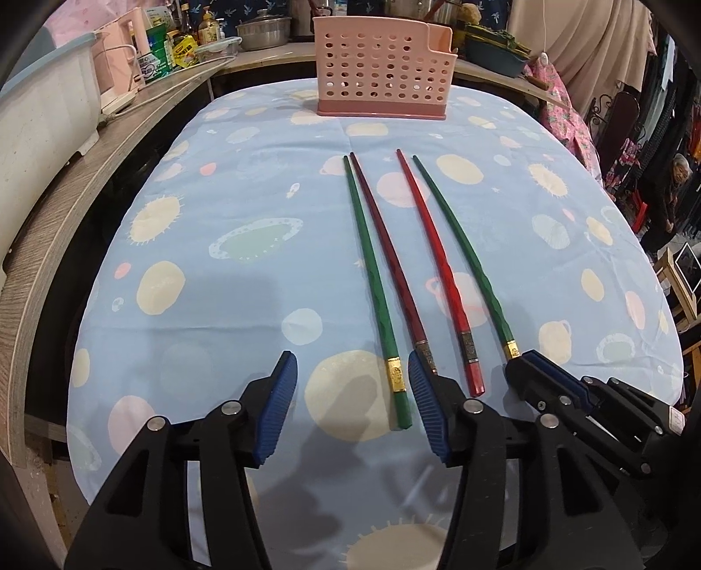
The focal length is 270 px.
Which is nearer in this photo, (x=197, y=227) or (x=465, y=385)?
(x=465, y=385)

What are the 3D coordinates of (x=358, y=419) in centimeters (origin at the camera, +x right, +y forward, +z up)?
(0.4, 13.1, -7.2)

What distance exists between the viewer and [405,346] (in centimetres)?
15.3

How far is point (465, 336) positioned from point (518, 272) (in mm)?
79

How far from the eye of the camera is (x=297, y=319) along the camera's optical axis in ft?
0.53

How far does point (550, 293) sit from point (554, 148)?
34.2cm

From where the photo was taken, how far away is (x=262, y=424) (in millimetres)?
70

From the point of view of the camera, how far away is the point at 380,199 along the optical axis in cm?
21.8

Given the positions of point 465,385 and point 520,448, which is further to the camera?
point 465,385

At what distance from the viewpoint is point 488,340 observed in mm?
154

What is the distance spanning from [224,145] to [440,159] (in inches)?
10.04

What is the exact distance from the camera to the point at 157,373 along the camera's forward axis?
0.446 ft

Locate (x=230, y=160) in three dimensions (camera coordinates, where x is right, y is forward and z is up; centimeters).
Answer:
(-13.3, 25.4, 13.7)

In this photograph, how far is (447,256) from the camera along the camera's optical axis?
0.19 m

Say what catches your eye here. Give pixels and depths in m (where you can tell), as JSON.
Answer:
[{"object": "wooden counter", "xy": [65, 197]}, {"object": "pink perforated basket", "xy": [381, 65], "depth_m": 0.253}, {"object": "white bin", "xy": [39, 114]}, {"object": "blue spotted tablecloth", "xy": [218, 307], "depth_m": 0.164}]

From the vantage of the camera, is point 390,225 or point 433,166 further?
point 433,166

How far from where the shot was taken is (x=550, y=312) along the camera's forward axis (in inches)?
6.45
